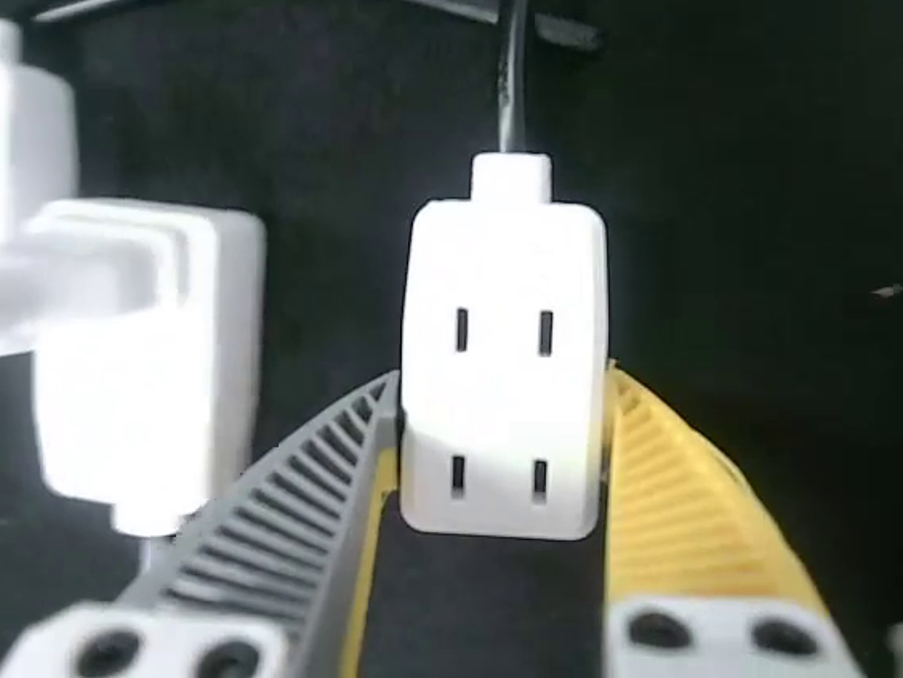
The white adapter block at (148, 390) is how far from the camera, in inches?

4.4

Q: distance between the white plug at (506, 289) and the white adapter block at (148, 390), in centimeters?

5.7

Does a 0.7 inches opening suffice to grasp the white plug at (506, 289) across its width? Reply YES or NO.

NO

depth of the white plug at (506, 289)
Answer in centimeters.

10.2

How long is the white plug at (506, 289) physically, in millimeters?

54

